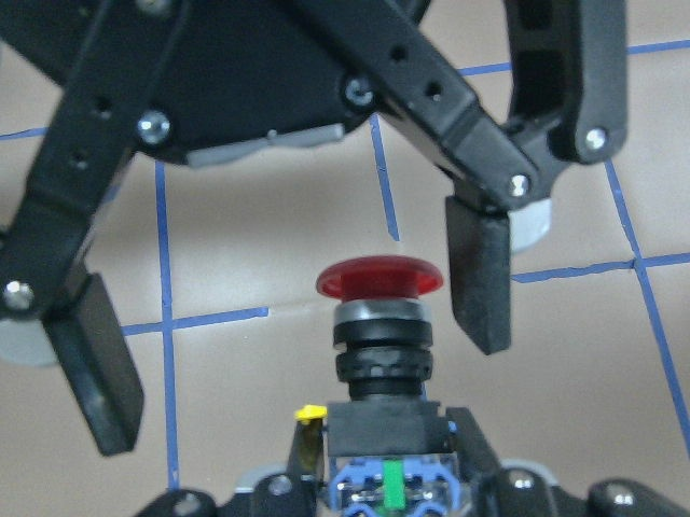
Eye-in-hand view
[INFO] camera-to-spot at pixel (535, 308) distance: 0.49 metres
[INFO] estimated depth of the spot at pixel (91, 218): 0.11 metres
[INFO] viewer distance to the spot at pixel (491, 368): 0.48 metres
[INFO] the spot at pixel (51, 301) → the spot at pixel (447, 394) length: 0.42 metres
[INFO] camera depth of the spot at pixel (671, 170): 0.53 metres
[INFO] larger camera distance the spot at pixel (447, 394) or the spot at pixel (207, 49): The spot at pixel (447, 394)
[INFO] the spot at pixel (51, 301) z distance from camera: 0.11 metres
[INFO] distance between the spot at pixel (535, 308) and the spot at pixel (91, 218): 0.46 metres
